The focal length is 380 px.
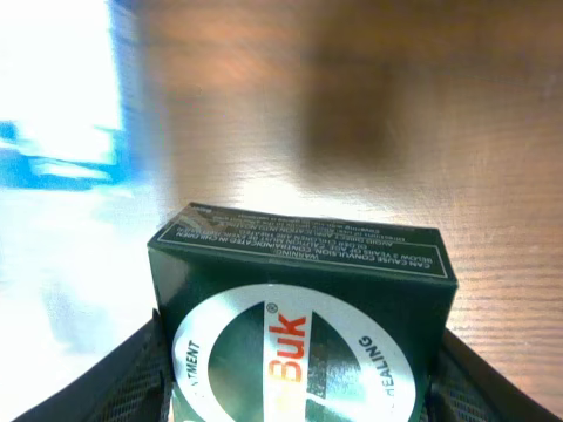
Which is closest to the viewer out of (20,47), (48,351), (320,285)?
(320,285)

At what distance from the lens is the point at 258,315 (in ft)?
0.248

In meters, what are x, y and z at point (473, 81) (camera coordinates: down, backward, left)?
(-0.050, -0.143, -0.074)

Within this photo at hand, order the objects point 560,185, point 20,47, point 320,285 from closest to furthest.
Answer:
1. point 320,285
2. point 560,185
3. point 20,47

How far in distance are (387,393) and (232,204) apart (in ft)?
0.393

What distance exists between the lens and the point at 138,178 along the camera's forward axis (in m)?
0.186

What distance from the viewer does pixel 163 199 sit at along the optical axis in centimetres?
18.7

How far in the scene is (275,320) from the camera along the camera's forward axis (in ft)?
0.247

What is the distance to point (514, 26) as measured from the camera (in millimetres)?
134

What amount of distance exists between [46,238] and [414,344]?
0.677 feet

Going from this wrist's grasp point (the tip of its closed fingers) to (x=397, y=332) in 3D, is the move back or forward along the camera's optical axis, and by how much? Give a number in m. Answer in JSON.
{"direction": "back", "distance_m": 0.023}

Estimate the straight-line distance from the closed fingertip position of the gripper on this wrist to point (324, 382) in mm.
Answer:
17

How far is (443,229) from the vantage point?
16.4 cm

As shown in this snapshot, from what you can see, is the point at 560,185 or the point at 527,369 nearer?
the point at 560,185

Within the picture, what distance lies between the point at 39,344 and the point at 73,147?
0.133 m

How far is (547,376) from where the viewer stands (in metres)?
0.177

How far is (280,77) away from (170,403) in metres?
0.124

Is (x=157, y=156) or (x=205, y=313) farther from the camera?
(x=157, y=156)

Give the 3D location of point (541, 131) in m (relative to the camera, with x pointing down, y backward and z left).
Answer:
(-0.031, -0.143, -0.102)

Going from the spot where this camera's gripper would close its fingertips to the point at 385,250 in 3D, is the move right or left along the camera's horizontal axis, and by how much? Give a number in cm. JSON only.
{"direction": "right", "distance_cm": 1.7}

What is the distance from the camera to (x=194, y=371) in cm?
8.5

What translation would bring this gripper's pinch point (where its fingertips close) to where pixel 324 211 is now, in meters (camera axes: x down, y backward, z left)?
(-0.034, -0.078, -0.016)

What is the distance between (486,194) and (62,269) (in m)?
0.219

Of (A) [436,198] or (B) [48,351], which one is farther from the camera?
(B) [48,351]

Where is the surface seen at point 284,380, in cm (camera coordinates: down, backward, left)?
(3.6, -8.1, -0.1)

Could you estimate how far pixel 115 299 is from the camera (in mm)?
215

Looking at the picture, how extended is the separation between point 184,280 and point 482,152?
0.131 m
